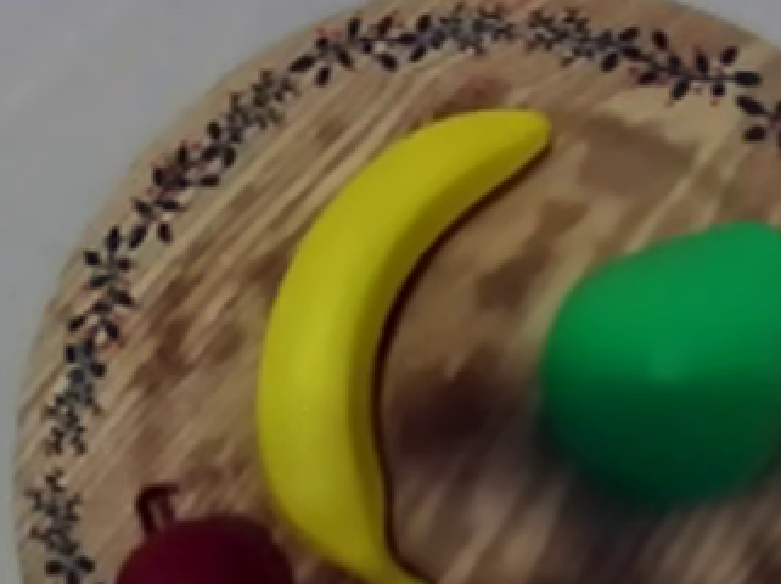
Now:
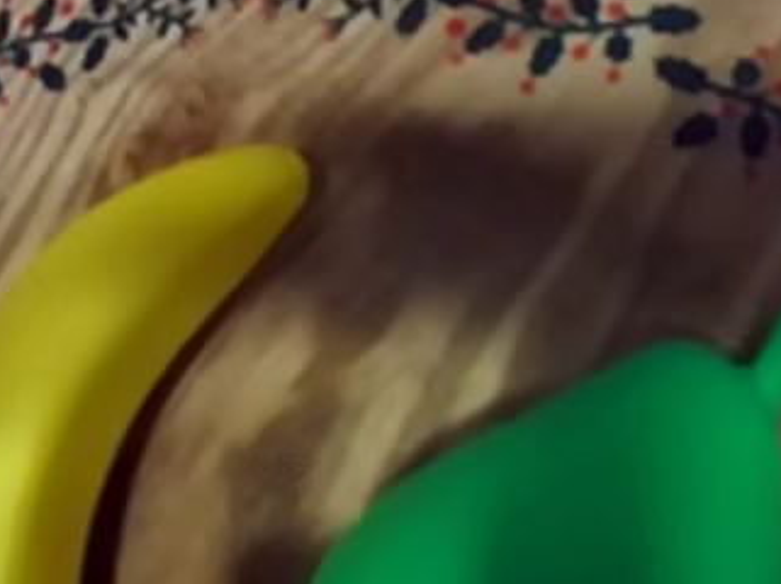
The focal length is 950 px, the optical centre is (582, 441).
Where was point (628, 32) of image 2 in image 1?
[723, 83]
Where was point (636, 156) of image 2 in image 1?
[722, 143]
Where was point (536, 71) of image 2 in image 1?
[674, 97]
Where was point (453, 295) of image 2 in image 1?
[620, 205]
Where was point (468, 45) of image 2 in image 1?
[639, 80]
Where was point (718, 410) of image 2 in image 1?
[759, 243]
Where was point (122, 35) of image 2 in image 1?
[436, 46]
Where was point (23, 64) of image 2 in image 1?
[368, 51]
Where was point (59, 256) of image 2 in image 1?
[417, 140]
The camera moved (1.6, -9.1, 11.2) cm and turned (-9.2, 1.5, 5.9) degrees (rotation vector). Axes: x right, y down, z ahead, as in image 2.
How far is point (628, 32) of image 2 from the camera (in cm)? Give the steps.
Same point in image 1: (723, 83)
Lens distortion: too large to triangulate
Estimated depth ≈ 14.3 cm
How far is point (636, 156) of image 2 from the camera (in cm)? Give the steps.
Same point in image 1: (722, 143)
Lens distortion: too large to triangulate
Estimated depth ≈ 14.5 cm
